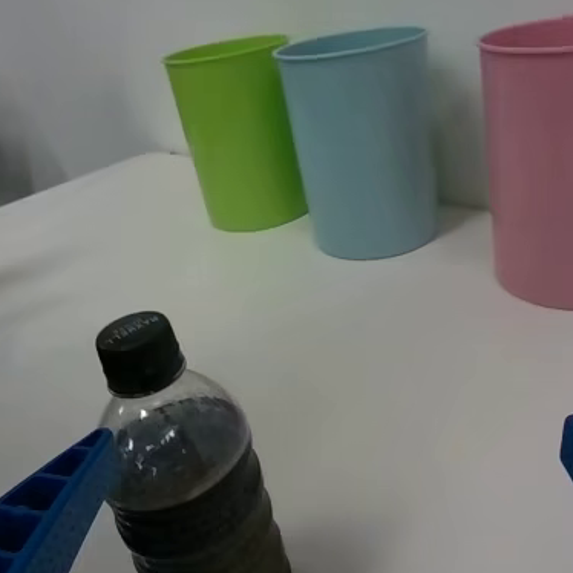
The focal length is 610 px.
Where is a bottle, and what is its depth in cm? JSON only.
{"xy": [189, 512], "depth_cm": 24.4}
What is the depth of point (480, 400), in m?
0.440
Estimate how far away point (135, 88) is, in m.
1.161
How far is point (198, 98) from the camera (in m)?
0.717
